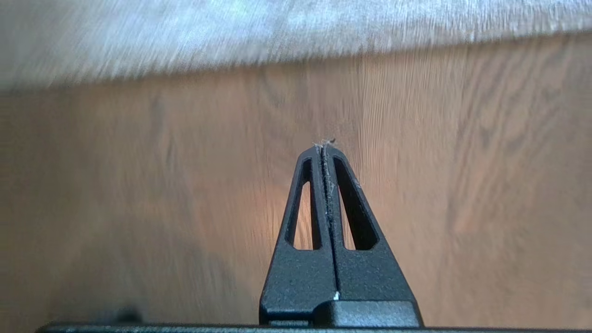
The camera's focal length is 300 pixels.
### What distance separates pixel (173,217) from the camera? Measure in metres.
Estimated at 0.438m.

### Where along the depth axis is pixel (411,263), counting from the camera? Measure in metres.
0.461m or so.

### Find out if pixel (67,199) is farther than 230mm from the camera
Yes.

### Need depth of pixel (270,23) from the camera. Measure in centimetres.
Close to 32.7cm.

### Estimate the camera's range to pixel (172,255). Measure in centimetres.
It's roughly 46.4cm from the lens.

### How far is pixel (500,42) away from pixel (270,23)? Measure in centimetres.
Estimated: 26.5cm.

